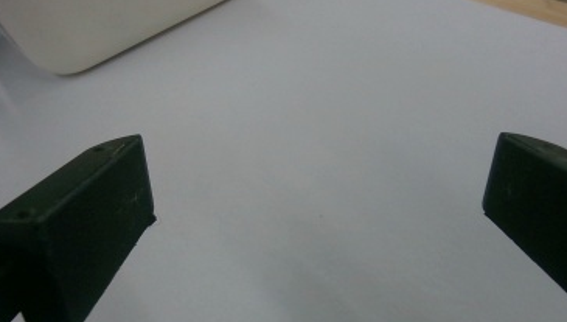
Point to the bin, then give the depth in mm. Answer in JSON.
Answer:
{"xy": [97, 13], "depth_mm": 287}

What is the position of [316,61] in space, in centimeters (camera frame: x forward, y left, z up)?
(30.1, -2.9, 9.0)

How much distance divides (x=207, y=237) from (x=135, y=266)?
0.041 metres

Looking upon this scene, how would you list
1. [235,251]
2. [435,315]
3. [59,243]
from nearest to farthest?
[59,243], [435,315], [235,251]

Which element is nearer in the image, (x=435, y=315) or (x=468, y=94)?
(x=435, y=315)

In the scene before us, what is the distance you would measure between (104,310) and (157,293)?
0.027 meters

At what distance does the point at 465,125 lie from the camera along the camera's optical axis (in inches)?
9.35

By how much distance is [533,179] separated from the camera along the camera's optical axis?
7.4cm

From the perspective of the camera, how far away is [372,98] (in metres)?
0.264

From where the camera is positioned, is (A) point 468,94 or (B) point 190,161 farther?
(A) point 468,94

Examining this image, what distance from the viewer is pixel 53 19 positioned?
26.9 centimetres

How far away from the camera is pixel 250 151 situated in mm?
238

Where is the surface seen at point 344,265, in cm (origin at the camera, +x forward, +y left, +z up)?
(18.1, -3.2, -5.6)

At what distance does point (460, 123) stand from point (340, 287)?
0.491 ft

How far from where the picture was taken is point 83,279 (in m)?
0.066

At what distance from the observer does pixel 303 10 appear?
0.364m

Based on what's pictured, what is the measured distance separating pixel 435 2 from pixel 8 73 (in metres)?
0.439

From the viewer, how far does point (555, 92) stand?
0.251 m
